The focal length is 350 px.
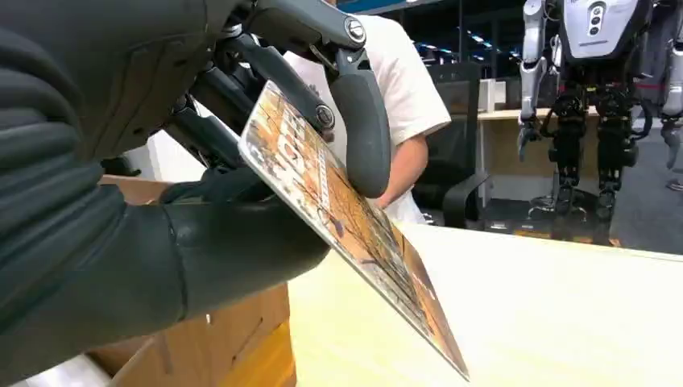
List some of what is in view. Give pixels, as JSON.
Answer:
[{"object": "card", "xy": [347, 218]}]

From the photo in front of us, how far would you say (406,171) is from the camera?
2.560ft

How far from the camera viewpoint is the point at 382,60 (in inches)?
29.52

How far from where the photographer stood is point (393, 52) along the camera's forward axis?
2.459 feet

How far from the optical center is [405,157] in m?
0.78

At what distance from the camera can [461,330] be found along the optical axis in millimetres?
298

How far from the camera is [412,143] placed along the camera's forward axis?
0.79 meters
